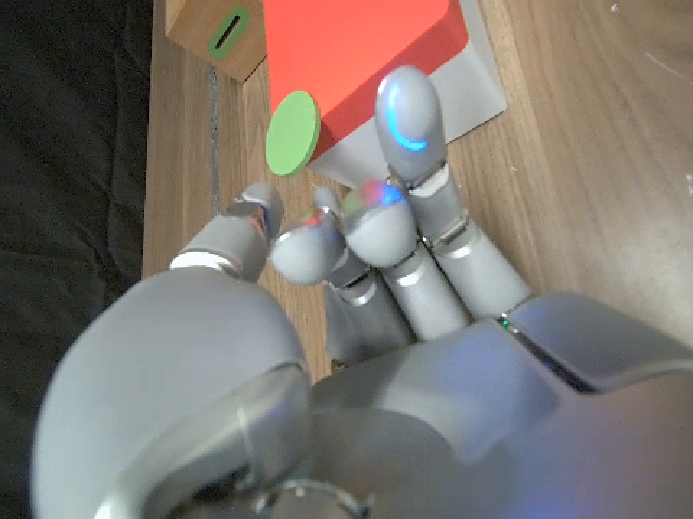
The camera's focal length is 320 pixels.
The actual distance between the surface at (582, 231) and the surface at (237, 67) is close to 395mm.
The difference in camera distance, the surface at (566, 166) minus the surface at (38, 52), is -404mm.
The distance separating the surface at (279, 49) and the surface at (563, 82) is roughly 168mm.
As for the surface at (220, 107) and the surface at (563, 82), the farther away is the surface at (220, 107).
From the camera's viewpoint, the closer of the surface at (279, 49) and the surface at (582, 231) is the surface at (582, 231).
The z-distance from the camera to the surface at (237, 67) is 392mm.
